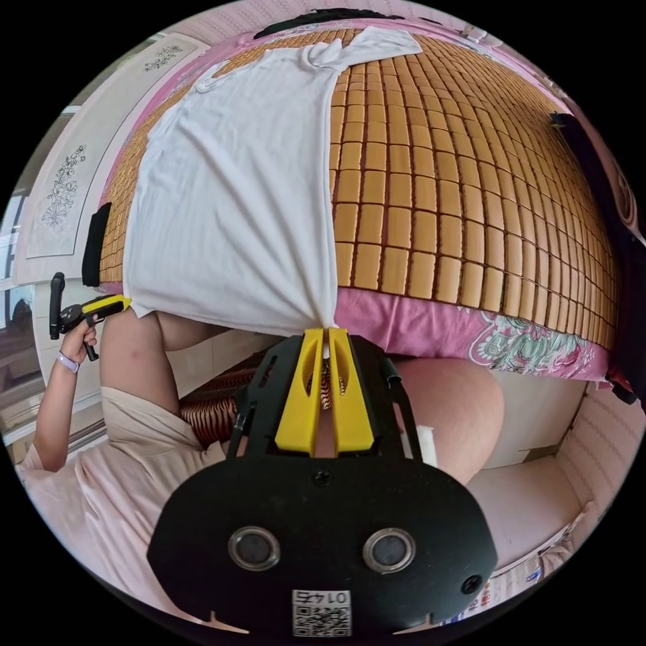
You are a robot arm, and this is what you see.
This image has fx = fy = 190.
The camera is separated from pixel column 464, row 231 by 14.9 cm.
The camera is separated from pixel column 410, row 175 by 15.4 cm.
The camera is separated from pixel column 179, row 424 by 28.1 cm.
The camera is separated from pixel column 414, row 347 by 21.1 cm.
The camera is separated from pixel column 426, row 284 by 16.9 cm.
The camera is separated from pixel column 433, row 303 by 17.4 cm.
